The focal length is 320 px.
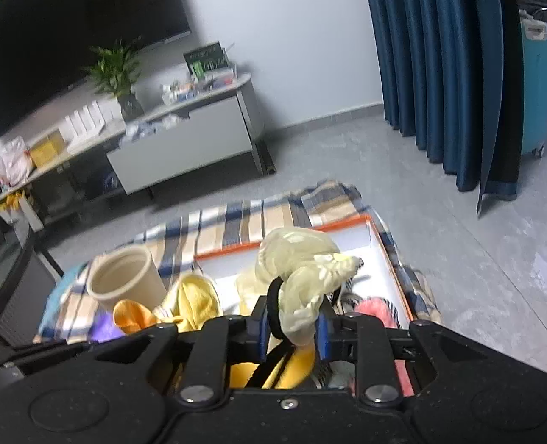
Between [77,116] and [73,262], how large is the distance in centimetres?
77.9

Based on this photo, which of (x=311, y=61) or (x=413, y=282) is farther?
(x=311, y=61)

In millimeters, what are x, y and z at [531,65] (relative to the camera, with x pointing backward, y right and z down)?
(-713, 876, -552)

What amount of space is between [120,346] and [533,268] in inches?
38.54

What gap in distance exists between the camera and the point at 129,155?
1194 millimetres

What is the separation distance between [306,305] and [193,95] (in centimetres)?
132.2

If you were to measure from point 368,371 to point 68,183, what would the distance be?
5.681ft

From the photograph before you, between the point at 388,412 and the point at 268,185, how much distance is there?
4.435 feet

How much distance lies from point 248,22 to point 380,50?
662 mm

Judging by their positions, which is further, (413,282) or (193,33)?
(193,33)

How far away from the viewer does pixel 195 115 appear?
3.774ft

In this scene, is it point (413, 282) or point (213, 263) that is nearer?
point (413, 282)

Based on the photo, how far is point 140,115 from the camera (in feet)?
4.36

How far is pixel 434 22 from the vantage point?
2.704ft

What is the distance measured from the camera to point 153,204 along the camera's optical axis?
154.4 cm

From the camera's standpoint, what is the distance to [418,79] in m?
1.10

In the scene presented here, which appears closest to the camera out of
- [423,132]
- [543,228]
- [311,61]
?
[543,228]

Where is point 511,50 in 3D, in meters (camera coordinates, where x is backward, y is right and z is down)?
(-0.585, 0.642, -0.479)

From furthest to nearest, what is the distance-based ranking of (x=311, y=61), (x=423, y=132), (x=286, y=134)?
(x=286, y=134) > (x=311, y=61) > (x=423, y=132)

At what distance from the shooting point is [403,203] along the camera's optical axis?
1.05 m

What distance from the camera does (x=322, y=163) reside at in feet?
4.68

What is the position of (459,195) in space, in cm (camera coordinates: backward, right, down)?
(-99.2, 66.5, -9.7)

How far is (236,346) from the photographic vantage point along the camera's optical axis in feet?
0.30
